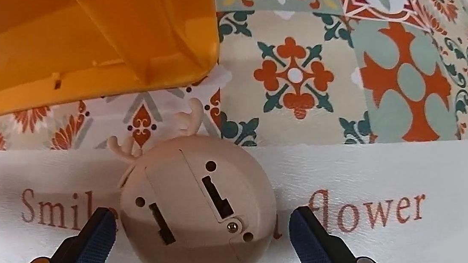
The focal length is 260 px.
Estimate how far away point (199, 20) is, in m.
0.138
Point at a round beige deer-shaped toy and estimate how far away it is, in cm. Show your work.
Position in the image: (199, 214)
Opposite edges: (124, 231), (261, 166)
Size in the image = sqrt((261 - 124)^2 + (231 - 166)^2) = 152 px
Actual size: about 6.6 cm
Distance from the camera = focal length * actual size / size in the image = 260 * 6.6 / 152 = 11.3 cm
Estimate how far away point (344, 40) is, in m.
0.150
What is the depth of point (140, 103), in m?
0.155
